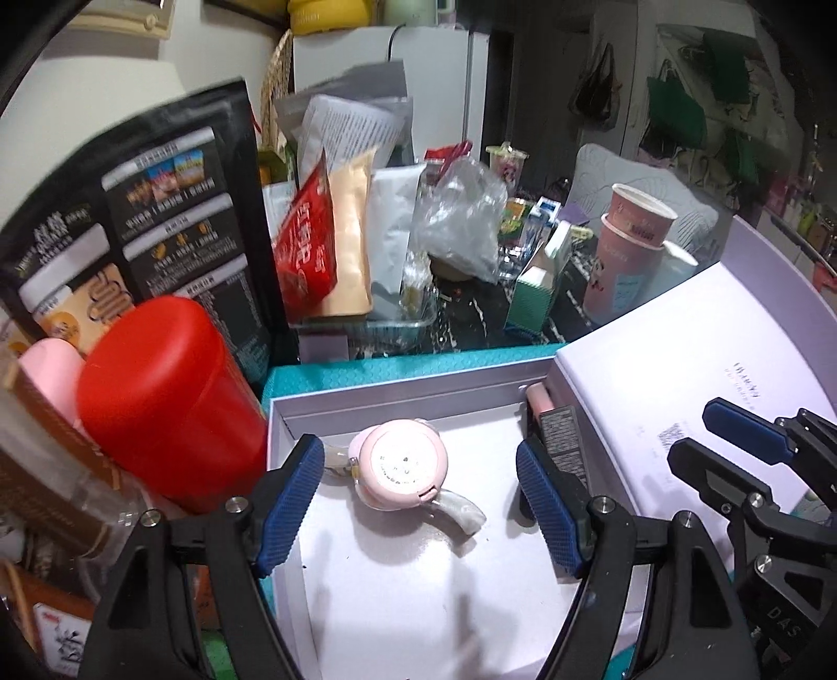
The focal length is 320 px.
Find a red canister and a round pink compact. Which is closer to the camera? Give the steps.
Red canister: at (167, 400), depth ~ 11.0 cm
Round pink compact: at (402, 456), depth ~ 16.7 cm
Depths: 11.0 < 16.7
Answer: red canister
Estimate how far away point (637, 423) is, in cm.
18.1
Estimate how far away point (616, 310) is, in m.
0.35
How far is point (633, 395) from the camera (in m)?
0.19
